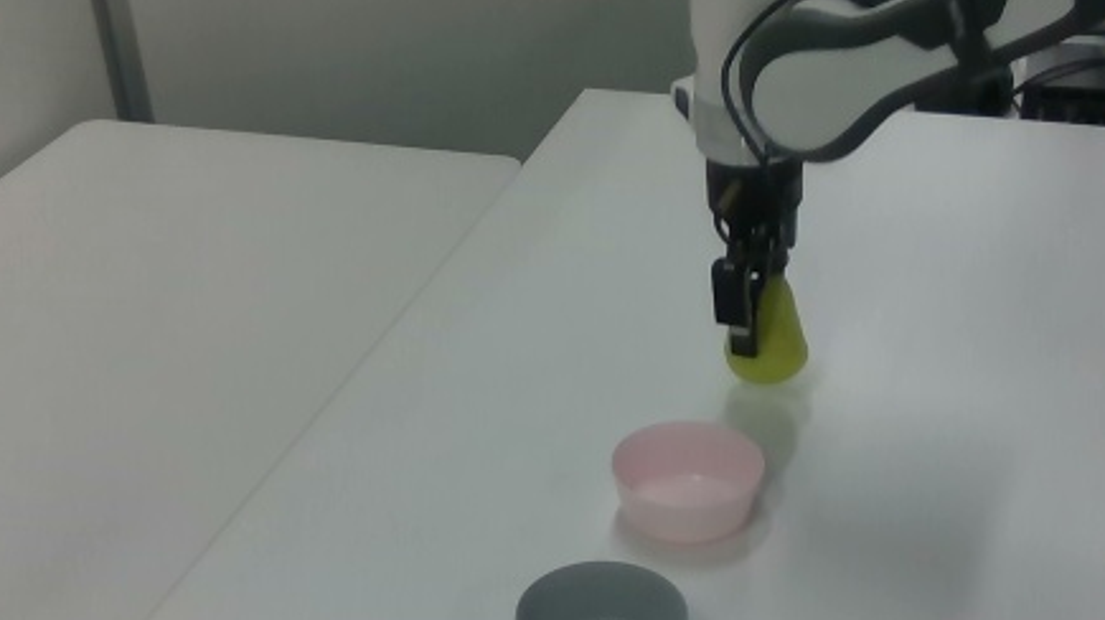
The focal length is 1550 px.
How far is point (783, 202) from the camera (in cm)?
119.3
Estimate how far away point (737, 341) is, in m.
1.268
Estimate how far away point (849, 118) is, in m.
1.002
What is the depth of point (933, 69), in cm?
96.5
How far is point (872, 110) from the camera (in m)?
0.996
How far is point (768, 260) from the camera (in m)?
1.232
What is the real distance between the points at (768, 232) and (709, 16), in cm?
20.0
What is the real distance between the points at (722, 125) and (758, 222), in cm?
8.7
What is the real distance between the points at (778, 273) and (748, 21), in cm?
26.8
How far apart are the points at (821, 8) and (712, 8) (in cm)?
10.7
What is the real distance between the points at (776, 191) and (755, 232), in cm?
3.9
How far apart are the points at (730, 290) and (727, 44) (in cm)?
19.5
